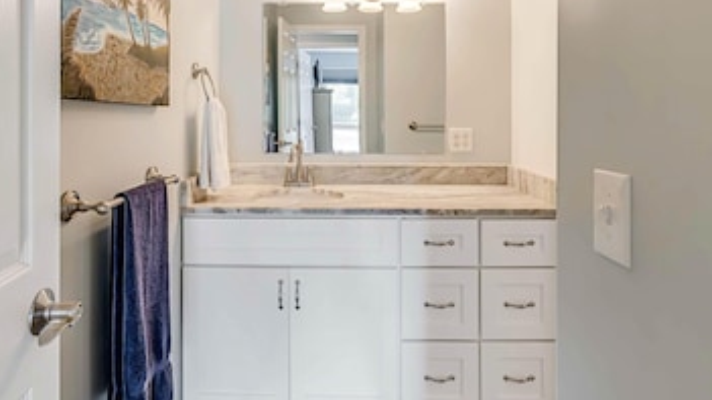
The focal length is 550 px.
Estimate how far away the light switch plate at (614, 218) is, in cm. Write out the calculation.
Edge pixels: (611, 170), (611, 261)
Physical size ≈ 12.4 cm
Size in pixels = 261 - 170 = 91 px
Depth = focal length × physical size / size in pixels = 550 × 12.4 / 91 = 74.9 cm
